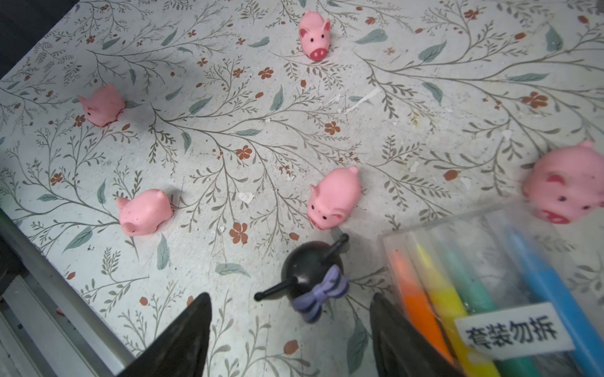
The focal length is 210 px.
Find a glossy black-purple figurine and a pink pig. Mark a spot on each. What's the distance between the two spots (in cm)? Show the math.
Glossy black-purple figurine: at (315, 281), depth: about 11.3 cm
Pink pig: at (336, 193), depth: about 15.2 cm
Offset across the image: about 4.7 cm
Depth offset = 15.2 - 11.3 = 3.9 cm
Straight-line distance = sqrt(offset across the image^2 + depth offset^2) = sqrt(4.7^2 + 3.9^2) = 6.1 cm
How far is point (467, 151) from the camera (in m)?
0.17
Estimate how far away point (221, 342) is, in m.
0.16
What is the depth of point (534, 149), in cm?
15.9
